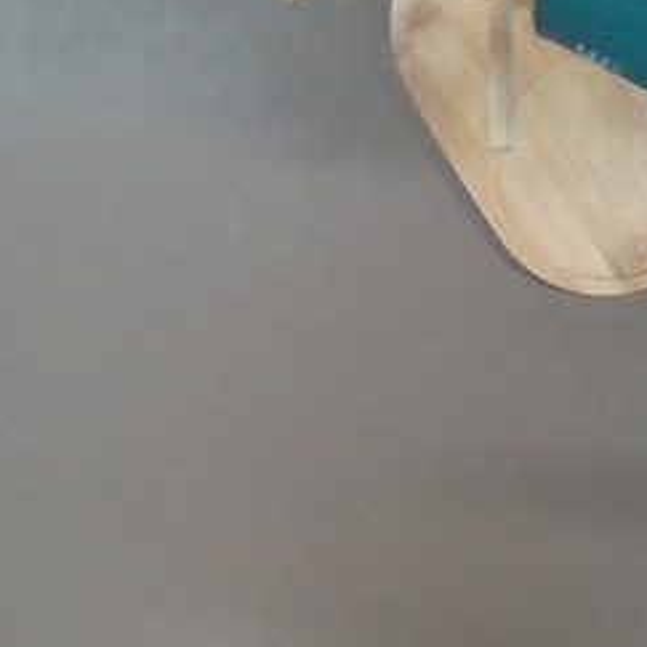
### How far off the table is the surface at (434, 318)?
0.0 cm

